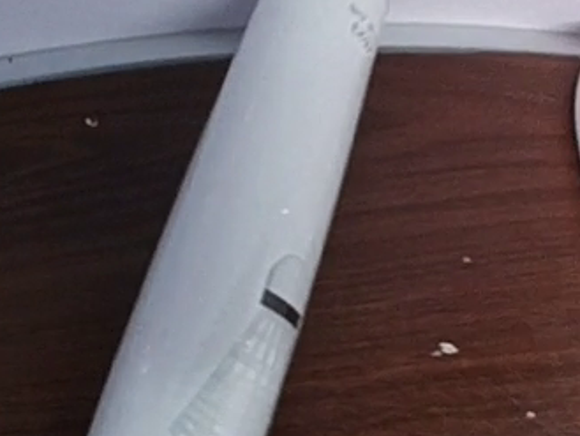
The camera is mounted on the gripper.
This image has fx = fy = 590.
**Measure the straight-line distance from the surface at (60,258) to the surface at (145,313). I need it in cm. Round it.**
about 8 cm

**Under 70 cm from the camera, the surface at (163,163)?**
yes

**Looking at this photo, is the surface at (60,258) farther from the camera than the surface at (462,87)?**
no

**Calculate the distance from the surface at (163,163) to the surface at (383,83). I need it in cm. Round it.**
about 13 cm

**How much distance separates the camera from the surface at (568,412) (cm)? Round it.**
about 27 cm

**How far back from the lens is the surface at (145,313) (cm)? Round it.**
about 21 cm

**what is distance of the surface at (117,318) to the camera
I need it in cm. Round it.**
about 26 cm

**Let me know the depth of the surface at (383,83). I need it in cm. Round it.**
about 33 cm

